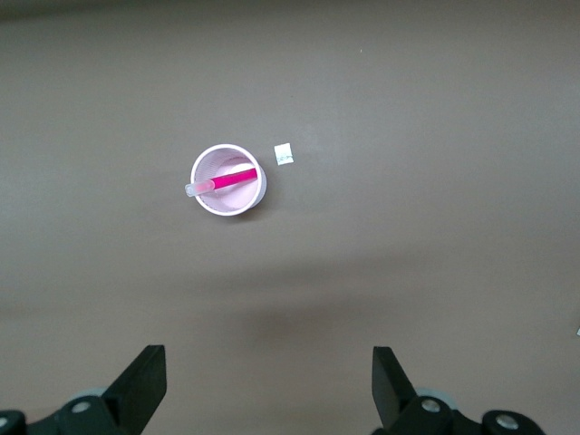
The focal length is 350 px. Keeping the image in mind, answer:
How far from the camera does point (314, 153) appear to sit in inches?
20.81

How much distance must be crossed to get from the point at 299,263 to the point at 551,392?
462 millimetres

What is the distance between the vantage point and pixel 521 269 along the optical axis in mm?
545

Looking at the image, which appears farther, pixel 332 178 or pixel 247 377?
pixel 247 377

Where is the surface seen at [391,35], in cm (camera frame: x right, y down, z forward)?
(14.3, -27.1, 50.9)

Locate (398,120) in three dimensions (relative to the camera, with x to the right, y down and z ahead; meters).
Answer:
(0.157, -0.151, 0.522)

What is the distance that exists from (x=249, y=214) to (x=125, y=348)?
0.299 meters

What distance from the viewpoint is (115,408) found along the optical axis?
11.2 cm

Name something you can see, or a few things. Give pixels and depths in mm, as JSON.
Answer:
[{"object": "small white scrap", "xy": [283, 154], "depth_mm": 529}]

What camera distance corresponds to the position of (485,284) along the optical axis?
54.9cm

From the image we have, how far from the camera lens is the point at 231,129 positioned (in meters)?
0.526

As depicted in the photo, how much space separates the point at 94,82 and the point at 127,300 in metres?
0.336

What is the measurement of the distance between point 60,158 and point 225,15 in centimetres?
32.9

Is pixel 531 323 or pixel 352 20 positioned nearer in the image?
pixel 352 20

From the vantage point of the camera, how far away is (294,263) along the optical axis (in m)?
0.547

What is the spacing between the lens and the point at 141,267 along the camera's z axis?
550 millimetres

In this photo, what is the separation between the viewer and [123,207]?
54.0 cm
